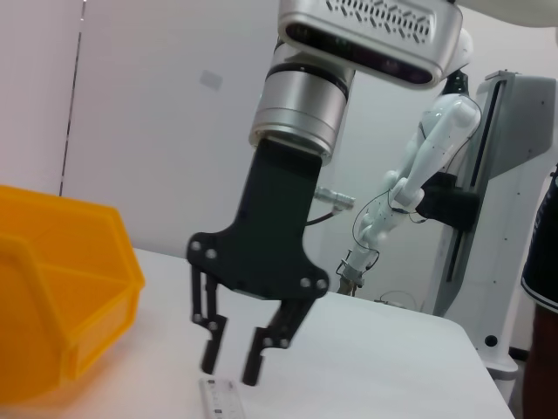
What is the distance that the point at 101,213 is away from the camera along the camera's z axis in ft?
1.44

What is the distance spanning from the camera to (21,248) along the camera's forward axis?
0.32 metres

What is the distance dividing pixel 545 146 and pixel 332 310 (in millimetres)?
1467

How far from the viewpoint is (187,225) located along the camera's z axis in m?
0.79

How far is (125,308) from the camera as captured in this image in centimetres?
42.2

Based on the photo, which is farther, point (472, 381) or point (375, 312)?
point (375, 312)

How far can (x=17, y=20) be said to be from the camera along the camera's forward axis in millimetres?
631

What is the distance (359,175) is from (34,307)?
2.15 metres

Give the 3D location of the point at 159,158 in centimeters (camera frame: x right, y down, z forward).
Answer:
(-16.7, -7.9, 78.1)

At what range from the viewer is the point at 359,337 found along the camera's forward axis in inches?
23.08

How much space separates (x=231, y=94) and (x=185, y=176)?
0.14 metres

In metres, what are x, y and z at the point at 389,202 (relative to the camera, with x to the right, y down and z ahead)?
(0.406, -0.031, 1.857)

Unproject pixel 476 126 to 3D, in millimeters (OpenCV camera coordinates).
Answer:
(659, -278, 1735)

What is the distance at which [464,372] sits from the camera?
21.55 inches

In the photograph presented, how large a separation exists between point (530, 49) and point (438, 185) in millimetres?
985

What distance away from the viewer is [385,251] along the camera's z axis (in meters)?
2.27

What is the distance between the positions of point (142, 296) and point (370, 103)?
1.93 m

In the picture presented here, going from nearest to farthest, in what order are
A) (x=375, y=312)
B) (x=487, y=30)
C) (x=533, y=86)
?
(x=375, y=312) → (x=533, y=86) → (x=487, y=30)

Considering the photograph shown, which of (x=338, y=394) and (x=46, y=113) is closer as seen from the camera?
(x=338, y=394)

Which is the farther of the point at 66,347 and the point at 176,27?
the point at 176,27

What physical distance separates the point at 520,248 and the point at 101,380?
5.828 feet

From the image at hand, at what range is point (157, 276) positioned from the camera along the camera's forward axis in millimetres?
665

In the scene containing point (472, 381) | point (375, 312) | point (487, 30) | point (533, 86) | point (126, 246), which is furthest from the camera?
point (487, 30)
